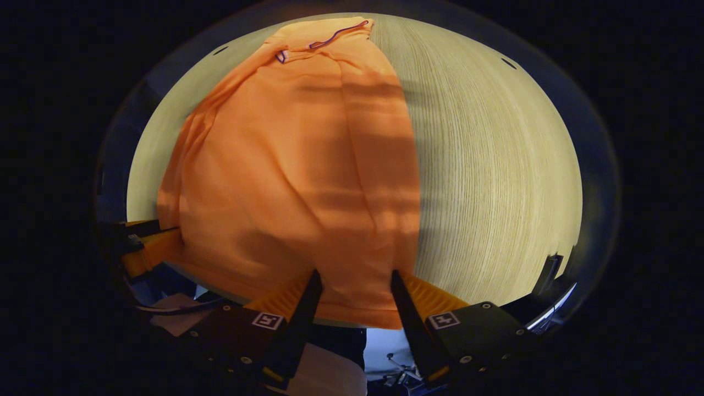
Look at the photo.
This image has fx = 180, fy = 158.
the spot at column 270, row 139 camera range (mm): 133
camera-to-spot at column 422, row 289 distance (mm): 100
direct distance the spot at column 286, row 188–the spot at column 422, row 289 (mm): 132
Distance (the spot at column 348, row 307, the spot at column 270, row 139) (mm): 183
